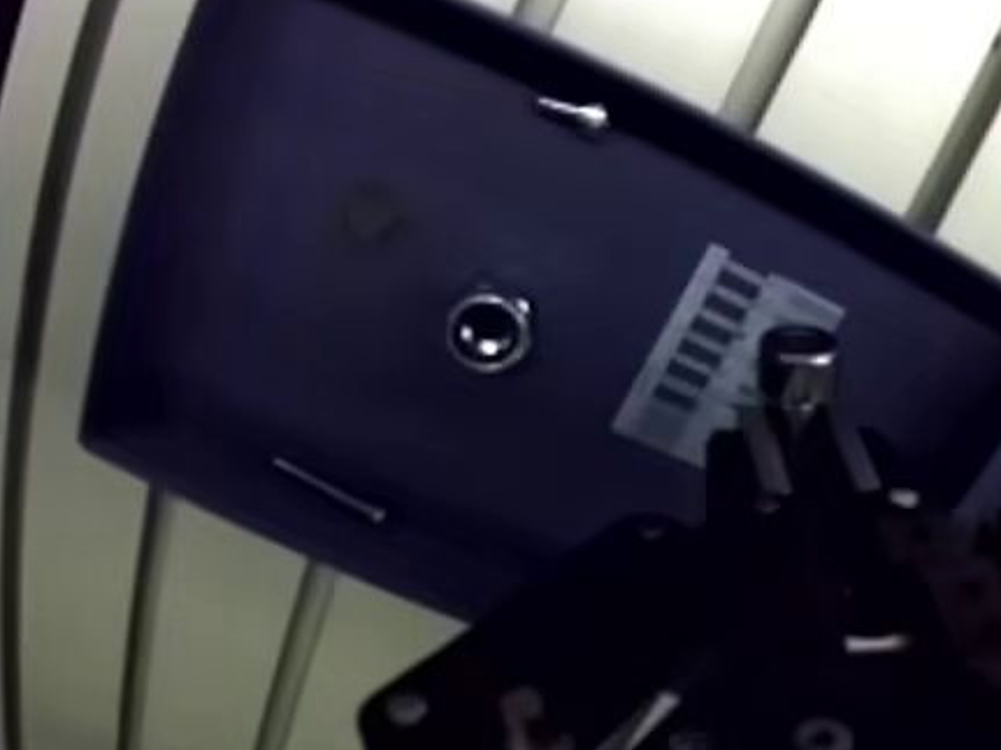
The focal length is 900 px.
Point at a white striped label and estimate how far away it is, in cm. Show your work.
Position in the image: (690, 344)
Opposite edges: (679, 458), (778, 275)
Apparent size = sqrt((778 - 679)^2 + (458 - 275)^2) = 208 px
True size ≈ 5.0 cm
Distance from the camera = focal length * true size / apparent size = 900 * 5.0 / 208 = 21.6 cm
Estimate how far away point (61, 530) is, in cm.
22.4
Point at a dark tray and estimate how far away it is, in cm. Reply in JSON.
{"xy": [284, 217], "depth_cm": 18.8}
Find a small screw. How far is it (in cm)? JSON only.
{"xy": [570, 114], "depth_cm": 18.0}
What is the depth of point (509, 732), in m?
0.096
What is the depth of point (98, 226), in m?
0.192
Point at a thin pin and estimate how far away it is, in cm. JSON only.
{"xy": [328, 488], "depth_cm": 21.0}
